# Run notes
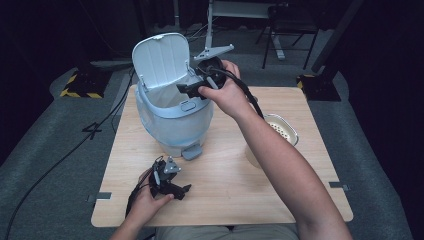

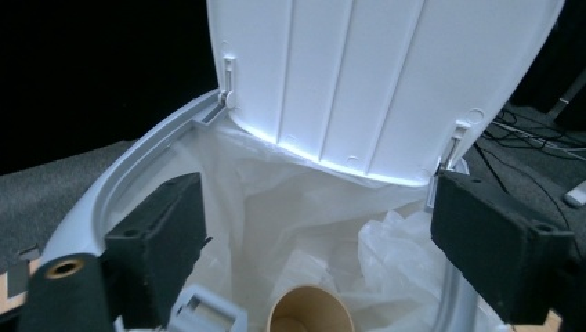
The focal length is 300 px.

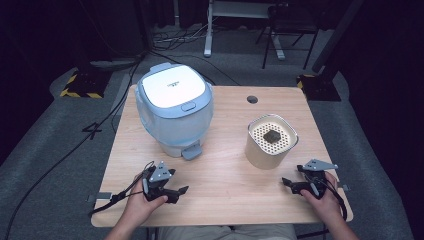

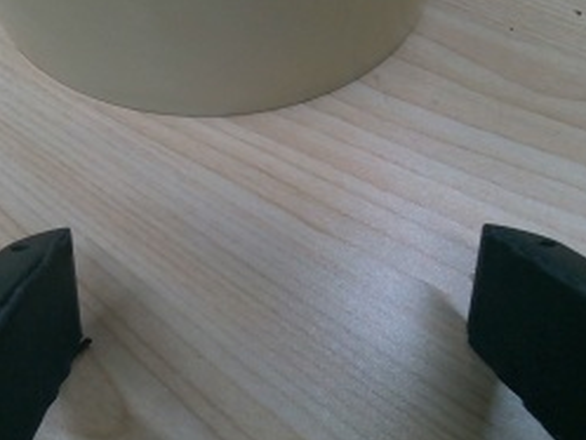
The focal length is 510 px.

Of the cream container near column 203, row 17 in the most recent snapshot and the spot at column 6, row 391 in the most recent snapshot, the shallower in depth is the spot at column 6, row 391 in the most recent snapshot.
